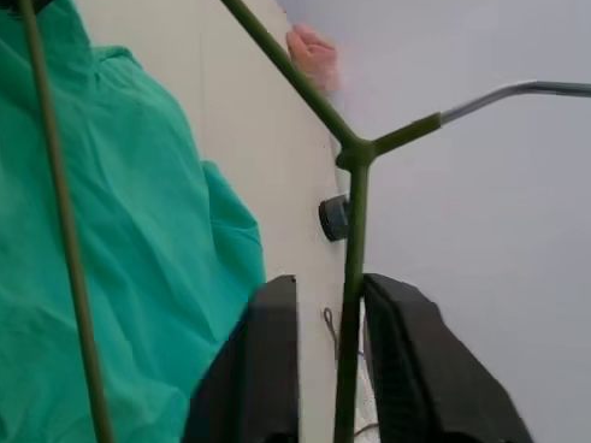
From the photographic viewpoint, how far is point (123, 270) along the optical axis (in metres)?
0.25

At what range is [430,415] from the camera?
62mm

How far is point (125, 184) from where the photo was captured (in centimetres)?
26.5

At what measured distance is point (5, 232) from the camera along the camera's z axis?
0.606 feet

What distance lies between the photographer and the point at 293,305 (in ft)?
0.27

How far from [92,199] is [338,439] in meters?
0.19

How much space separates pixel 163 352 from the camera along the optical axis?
10.73 inches

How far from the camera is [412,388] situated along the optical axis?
6.7 centimetres

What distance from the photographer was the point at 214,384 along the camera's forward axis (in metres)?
0.07

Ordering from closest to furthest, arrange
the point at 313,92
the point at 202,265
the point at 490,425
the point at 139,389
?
the point at 490,425, the point at 313,92, the point at 139,389, the point at 202,265

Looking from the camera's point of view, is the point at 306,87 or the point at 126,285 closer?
the point at 306,87

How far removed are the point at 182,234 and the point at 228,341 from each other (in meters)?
0.24

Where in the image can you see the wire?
[353,231]

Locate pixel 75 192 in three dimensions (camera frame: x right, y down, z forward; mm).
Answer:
(-110, -15, 235)

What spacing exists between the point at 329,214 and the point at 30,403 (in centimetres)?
47.5

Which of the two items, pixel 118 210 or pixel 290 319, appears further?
pixel 118 210

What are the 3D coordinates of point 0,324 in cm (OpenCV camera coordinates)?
(-11.0, 3.8, 17.0)

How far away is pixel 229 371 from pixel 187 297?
0.23m
